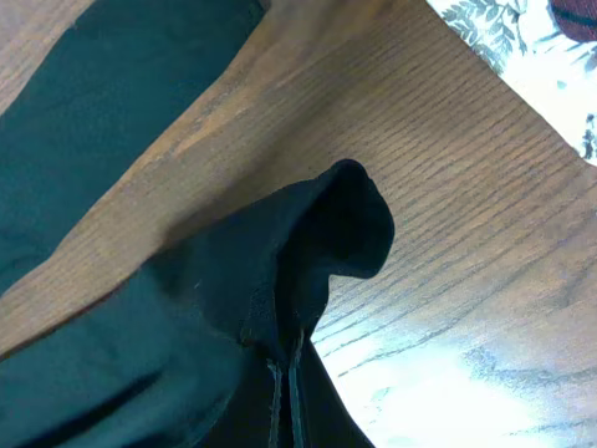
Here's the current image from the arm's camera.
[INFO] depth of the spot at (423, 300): 22.3 centimeters.
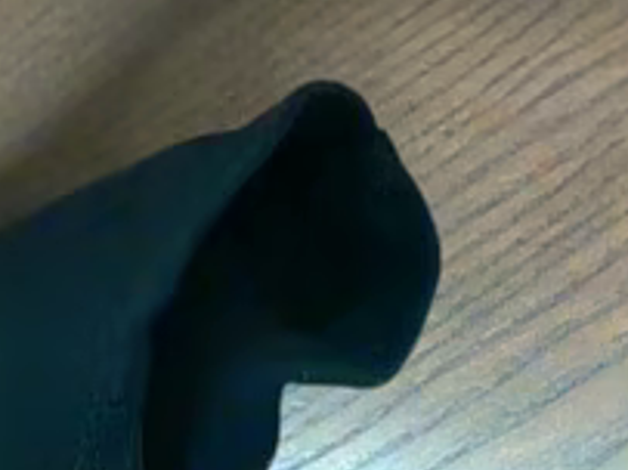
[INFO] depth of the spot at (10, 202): 23.3 centimeters.
